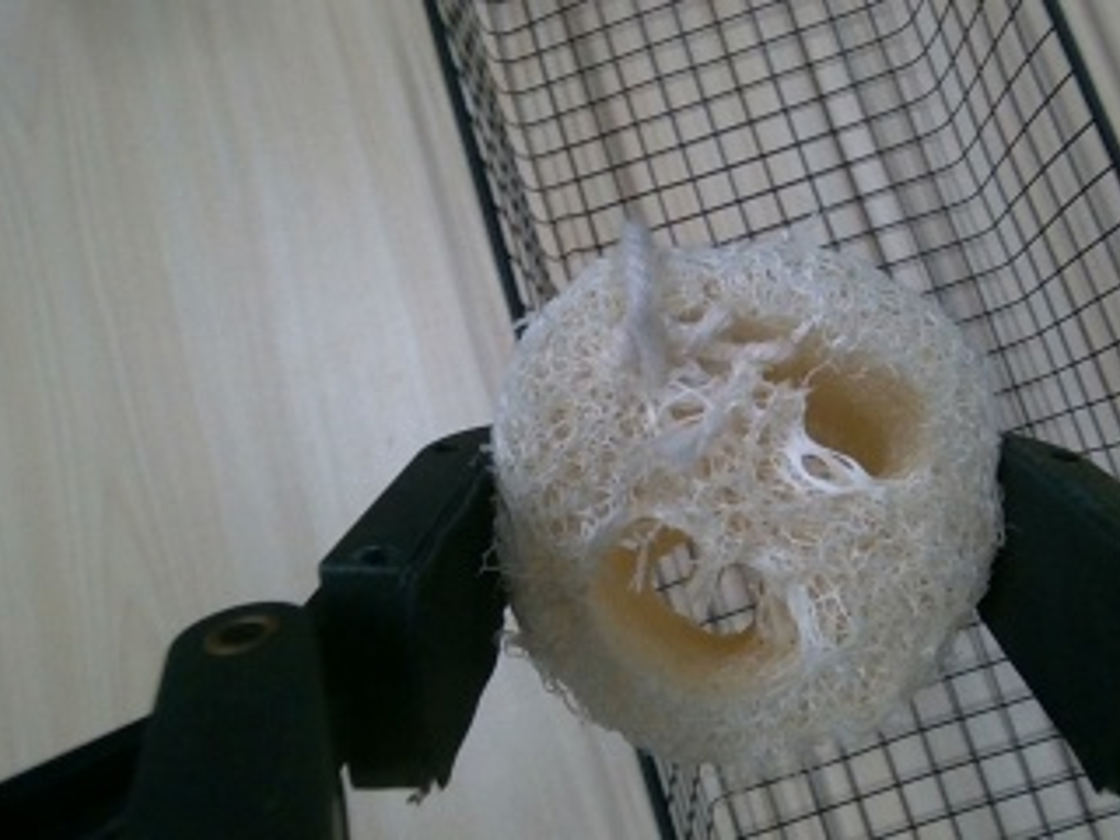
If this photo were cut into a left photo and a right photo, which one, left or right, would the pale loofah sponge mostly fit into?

Right

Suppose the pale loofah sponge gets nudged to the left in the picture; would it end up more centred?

Yes

